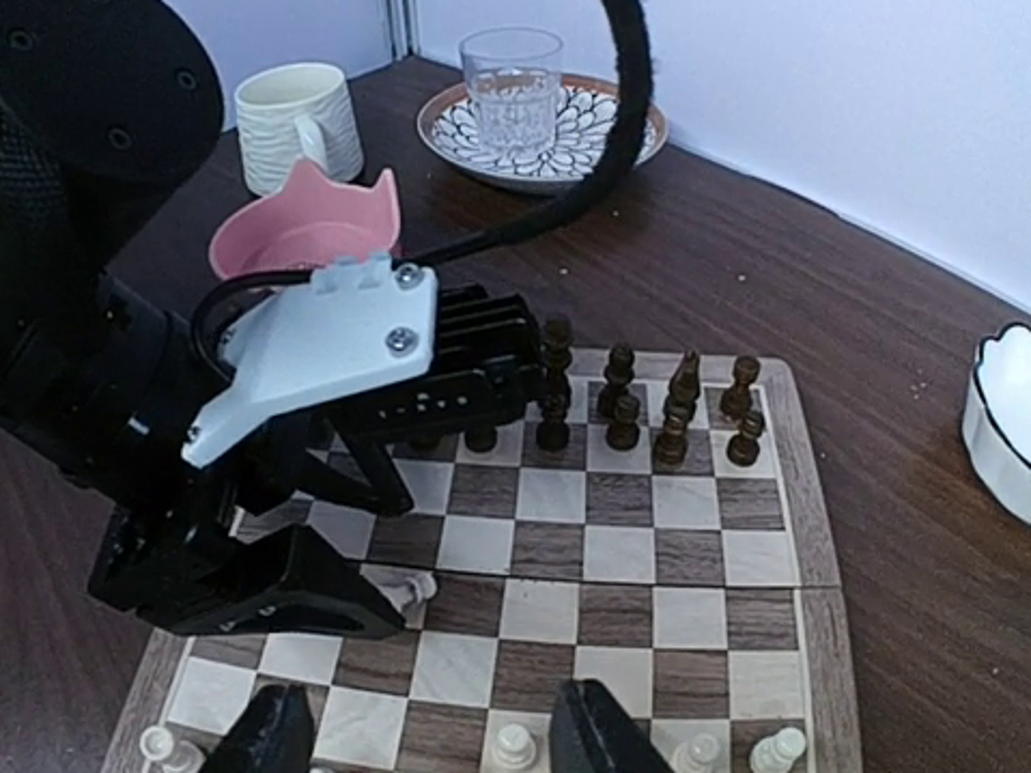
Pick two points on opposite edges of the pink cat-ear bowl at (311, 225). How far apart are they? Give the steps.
Physical size ≈ 12.3 cm
Edge pixels: (222, 225), (397, 202)
Size in pixels = √((397 - 222)² + (225 - 202)²) = 177 px
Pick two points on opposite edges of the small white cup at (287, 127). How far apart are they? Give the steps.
Physical size ≈ 9.2 cm
Edge pixels: (239, 136), (354, 117)
Size in pixels = √((354 - 239)² + (136 - 117)²) = 117 px
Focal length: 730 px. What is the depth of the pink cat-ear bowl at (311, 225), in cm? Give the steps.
Depth = focal length × physical size / size in pixels = 730 × 12.3 / 177 = 50.7 cm
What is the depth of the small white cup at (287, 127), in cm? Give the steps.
Depth = focal length × physical size / size in pixels = 730 × 9.2 / 117 = 57.4 cm
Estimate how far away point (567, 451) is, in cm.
33.7
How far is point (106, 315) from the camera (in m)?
0.184
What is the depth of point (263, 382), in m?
0.183
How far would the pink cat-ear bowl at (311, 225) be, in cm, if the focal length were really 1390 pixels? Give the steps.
Depth = focal length × physical size / size in pixels = 1390 × 12.3 / 177 = 96.6 cm
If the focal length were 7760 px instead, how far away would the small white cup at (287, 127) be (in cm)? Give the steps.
Depth = focal length × physical size / size in pixels = 7760 × 9.2 / 117 = 610.2 cm
